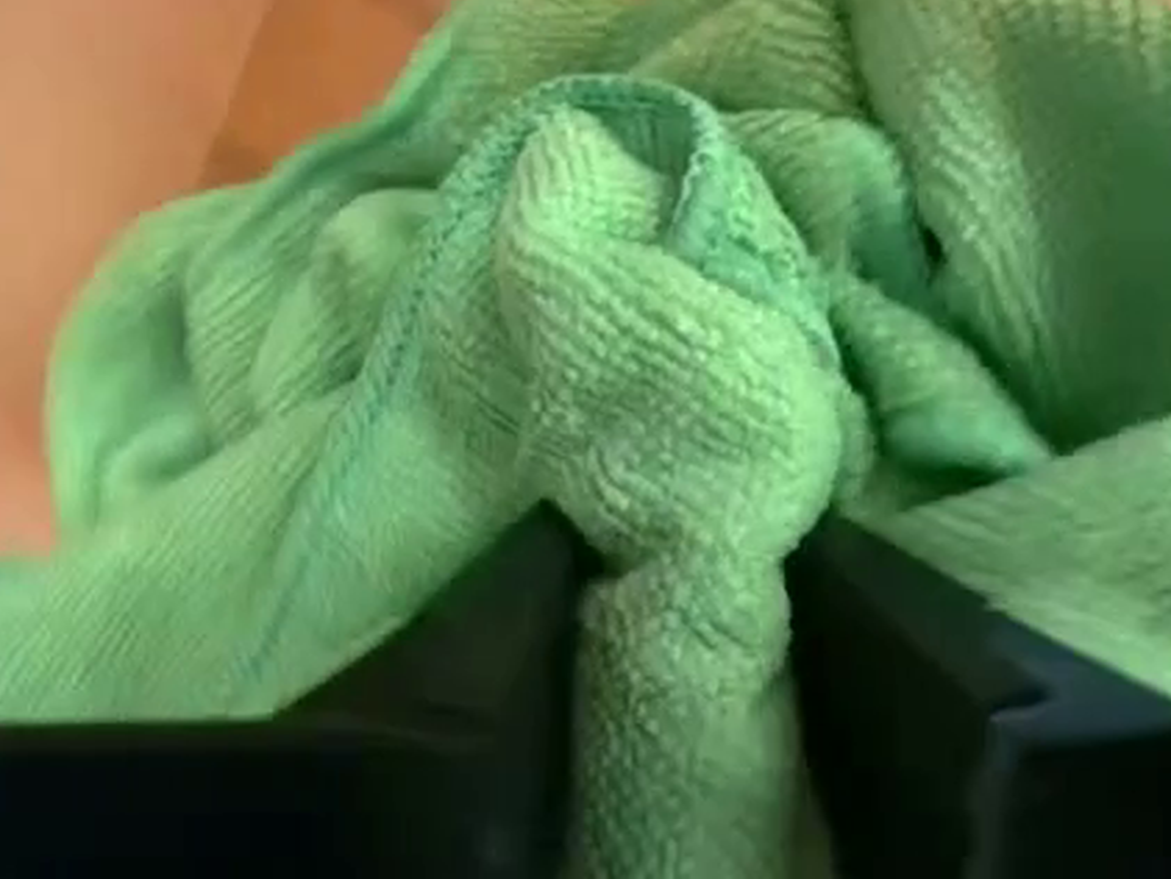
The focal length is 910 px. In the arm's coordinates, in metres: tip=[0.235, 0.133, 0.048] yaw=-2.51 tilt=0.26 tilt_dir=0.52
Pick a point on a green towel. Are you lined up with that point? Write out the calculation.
Green towel: at (666, 354)
Where the gripper would land: (682, 537)
Error right in the image ≈ 0.000 m
Error up in the image ≈ 0.027 m
Image right, in the arm's axes = (cos(yaw), sin(yaw)) = (cos(-2.51), sin(-2.51)) = (-0.807, -0.590)
Image up, in the arm's axes = (-sin(yaw), cos(yaw)) = (0.590, -0.807)
Move = error right * image right + error up * image up = 0.000 * (-0.807, -0.590) + 0.027 * (0.590, -0.807) = (0.016, -0.022) m
New position = tip + move = (0.235, 0.133) + (0.016, -0.022) = (0.251, 0.111) m
Distance to move = sqrt(0.016^2 + (-0.022)^2) = 0.027 m
Lined up (within 0.02 m)? 0.027 >= 0.02, so no
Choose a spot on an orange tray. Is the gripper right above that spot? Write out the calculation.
Orange tray: at (1, 210)
Where the gripper would land: (682, 537)
Error right in the image ≈ -0.155 m
Error up in the image ≈ 0.025 m
Image right, in the arm's axes = (cos(yaw), sin(yaw)) = (cos(-2.51), sin(-2.51)) = (-0.807, -0.590)
Image up, in the arm's axes = (-sin(yaw), cos(yaw)) = (0.590, -0.807)
Move = error right * image right + error up * image up = -0.155 * (-0.807, -0.590) + 0.025 * (0.590, -0.807) = (0.140, 0.071) m
New position = tip + move = (0.235, 0.133) + (0.140, 0.071) = (0.375, 0.204) m
Distance to move = sqrt(0.140^2 + 0.071^2) = 0.157 m
Lined up (within 0.02 m)? 0.157 >= 0.02, so no
